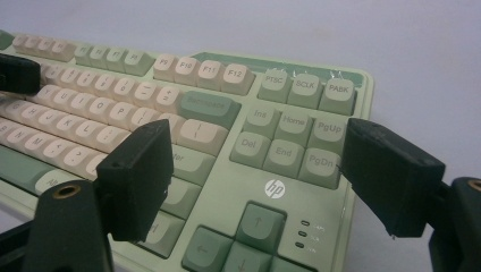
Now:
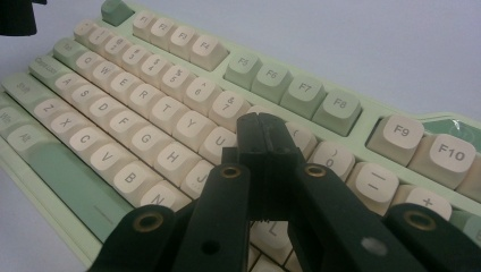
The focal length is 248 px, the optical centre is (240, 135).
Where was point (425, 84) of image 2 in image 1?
[228, 44]
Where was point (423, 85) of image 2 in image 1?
[226, 45]
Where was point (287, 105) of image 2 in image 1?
[110, 68]
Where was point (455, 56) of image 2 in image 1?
[250, 24]
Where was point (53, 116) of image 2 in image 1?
out of view
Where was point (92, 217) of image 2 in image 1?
out of view
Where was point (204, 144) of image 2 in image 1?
[53, 100]
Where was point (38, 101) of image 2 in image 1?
out of view
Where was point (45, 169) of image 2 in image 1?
out of view
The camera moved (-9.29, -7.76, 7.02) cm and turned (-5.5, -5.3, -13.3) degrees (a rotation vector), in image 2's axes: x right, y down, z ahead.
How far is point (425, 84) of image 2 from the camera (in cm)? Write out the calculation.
Match in image 1: (228, 44)
Lens distortion: small
Corrected for the turn = (228, 44) rotated by (5.5, 5.3, 13.3) degrees = (276, 18)
Shift in x = 276 - 425 = -149 px
Pixels from centre = 276 - 240 = 36 px
Depth = (focal length × move right - pixels from centre × move ahead) / shift = (248 × (-9.29) - 36 × 7.02) / (-149) = (-2303.92 - 252.72) / (-149) = -2556.64 / (-149) = 17.2 cm
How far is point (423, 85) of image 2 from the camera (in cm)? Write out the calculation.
Match in image 1: (226, 45)
Lens distortion: small
Corrected for the turn = (226, 45) rotated by (5.5, 5.3, 13.3) degrees = (274, 19)
Shift in x = 274 - 423 = -149 px
Pixels from centre = 274 - 240 = 34 px
Depth = (focal length × move right - pixels from centre × move ahead) / shift = (248 × (-9.29) - 34 × 7.02) / (-149) = (-2303.92 - 238.68) / (-149) = -2542.6 / (-149) = 17.1 cm
